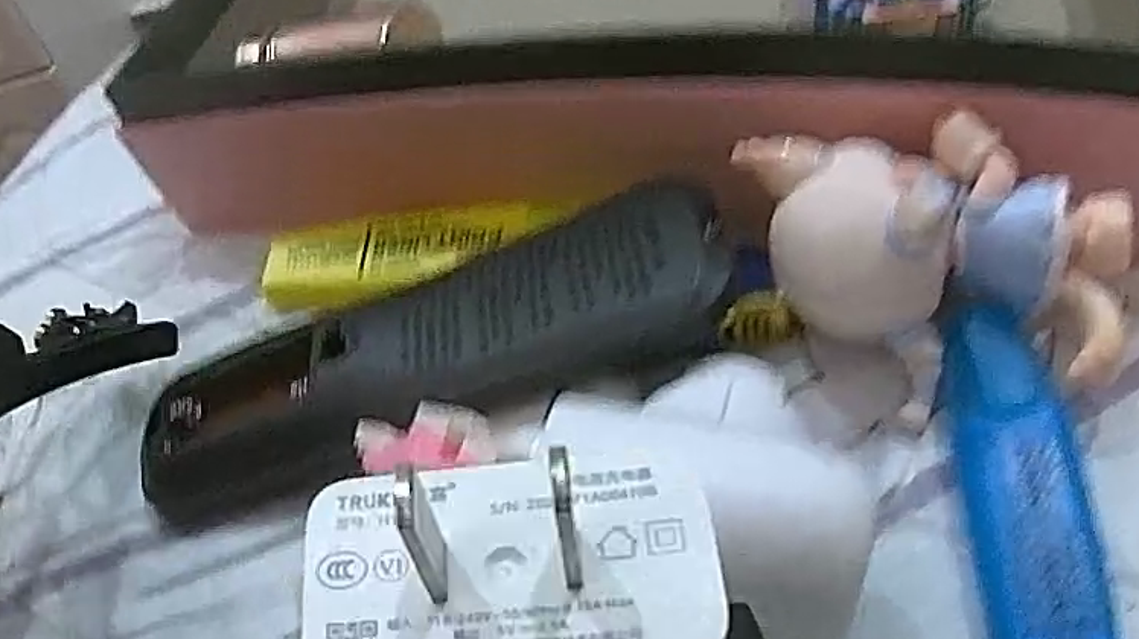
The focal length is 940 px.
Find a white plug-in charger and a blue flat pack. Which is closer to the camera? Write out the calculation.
White plug-in charger: pixel (515, 623), depth ≈ 8.5 cm
Blue flat pack: pixel (1040, 569), depth ≈ 14.9 cm
Compare the depths: 8.5 < 14.9
Closer: white plug-in charger
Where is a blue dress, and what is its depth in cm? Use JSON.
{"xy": [949, 250], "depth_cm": 17.1}
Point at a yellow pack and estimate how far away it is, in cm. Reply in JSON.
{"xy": [401, 250], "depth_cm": 23.6}
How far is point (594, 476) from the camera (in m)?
0.094
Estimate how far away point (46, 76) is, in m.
0.974
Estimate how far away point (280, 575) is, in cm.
20.3
